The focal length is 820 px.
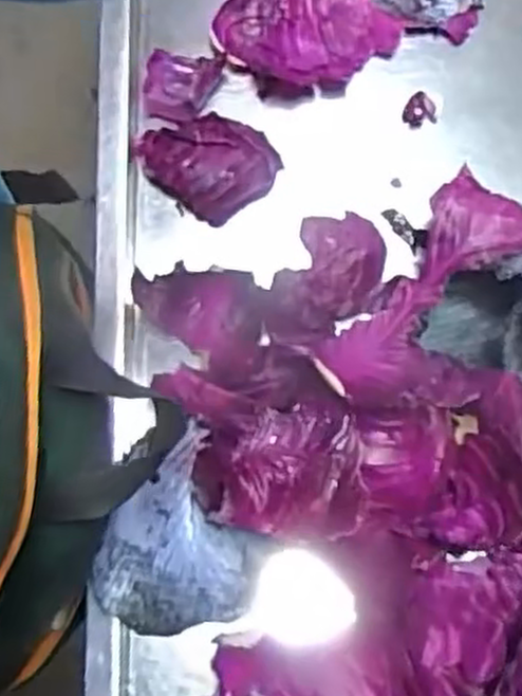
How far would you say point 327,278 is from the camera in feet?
1.981

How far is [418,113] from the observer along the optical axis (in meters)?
0.648

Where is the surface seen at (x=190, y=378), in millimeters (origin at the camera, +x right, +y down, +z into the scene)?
(-50, 21, 589)

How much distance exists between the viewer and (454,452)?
1.859 feet

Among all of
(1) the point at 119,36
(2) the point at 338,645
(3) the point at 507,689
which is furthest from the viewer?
(1) the point at 119,36

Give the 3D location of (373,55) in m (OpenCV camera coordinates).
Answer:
(0.091, -0.238, 0.665)

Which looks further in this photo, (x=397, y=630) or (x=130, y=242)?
(x=130, y=242)

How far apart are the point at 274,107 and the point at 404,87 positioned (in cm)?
10.5

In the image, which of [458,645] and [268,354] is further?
[268,354]

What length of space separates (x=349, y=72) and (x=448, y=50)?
87mm

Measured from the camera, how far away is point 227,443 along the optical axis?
0.531 meters

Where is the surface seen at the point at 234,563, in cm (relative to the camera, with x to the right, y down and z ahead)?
(-1.8, 14.7, 56.9)

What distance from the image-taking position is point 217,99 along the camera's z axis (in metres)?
0.662

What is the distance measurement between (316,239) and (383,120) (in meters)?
0.121

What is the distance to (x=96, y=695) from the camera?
52.2cm

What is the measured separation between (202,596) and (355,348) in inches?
7.79

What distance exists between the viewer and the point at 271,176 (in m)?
0.643

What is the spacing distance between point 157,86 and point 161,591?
390mm

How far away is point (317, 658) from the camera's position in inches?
22.31

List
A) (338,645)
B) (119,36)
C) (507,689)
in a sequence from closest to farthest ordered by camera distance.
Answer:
(507,689), (338,645), (119,36)

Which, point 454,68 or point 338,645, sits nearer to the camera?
point 338,645

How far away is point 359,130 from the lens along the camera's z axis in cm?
65.5

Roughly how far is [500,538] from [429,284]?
182 mm
